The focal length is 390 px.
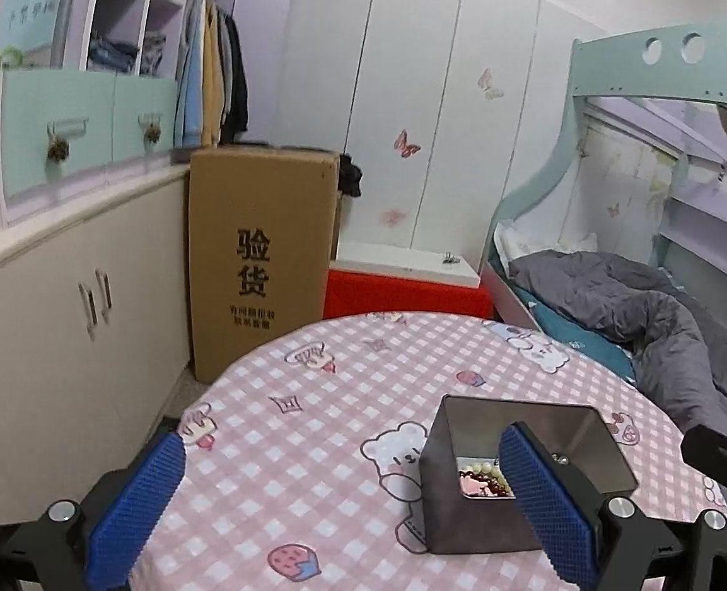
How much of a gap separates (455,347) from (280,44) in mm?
1561

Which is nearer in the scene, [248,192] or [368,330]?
[368,330]

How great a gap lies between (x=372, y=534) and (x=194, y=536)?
0.386ft

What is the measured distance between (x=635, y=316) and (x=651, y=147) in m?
1.271

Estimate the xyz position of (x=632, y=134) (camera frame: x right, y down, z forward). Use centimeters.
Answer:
(148.1, -89.9, 162.4)

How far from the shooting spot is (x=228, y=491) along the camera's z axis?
235 millimetres

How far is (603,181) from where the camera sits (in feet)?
5.768

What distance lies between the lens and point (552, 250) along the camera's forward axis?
170.9 centimetres

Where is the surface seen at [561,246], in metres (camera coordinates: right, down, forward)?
(1.060, -0.270, 1.887)

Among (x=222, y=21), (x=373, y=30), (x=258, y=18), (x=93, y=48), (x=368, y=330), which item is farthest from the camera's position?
(x=373, y=30)

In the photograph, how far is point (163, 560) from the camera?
172 millimetres

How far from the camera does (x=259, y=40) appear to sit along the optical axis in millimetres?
1382

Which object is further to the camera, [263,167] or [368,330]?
[263,167]

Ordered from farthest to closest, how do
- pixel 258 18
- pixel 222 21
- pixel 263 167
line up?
1. pixel 258 18
2. pixel 222 21
3. pixel 263 167

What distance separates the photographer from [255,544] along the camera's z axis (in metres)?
0.201

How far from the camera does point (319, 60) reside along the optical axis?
1.515m

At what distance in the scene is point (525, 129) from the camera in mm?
1669

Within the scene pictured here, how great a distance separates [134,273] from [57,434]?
1.455ft

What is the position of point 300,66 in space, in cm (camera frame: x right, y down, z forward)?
(-26.8, -103.5, 152.2)

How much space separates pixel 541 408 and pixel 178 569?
28.5 cm

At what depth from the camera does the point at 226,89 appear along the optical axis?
125.9 centimetres

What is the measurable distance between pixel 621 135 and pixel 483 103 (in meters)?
0.836

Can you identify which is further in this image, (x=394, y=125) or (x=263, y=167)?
(x=394, y=125)
